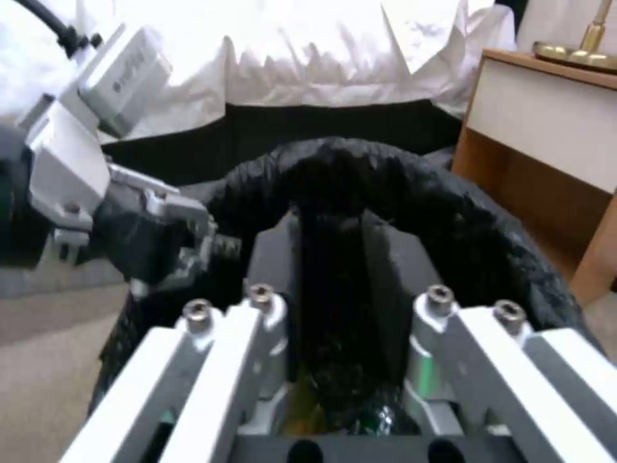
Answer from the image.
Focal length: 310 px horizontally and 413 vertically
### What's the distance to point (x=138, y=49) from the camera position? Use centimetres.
About 15.8 cm

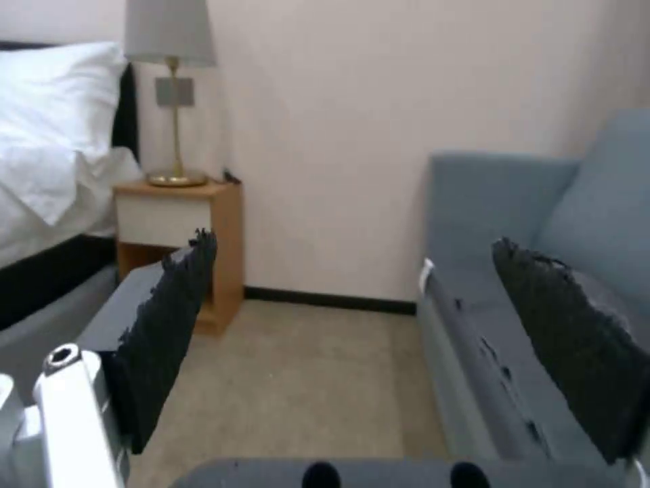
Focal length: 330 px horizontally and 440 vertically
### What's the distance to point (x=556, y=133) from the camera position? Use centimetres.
About 133.6 cm

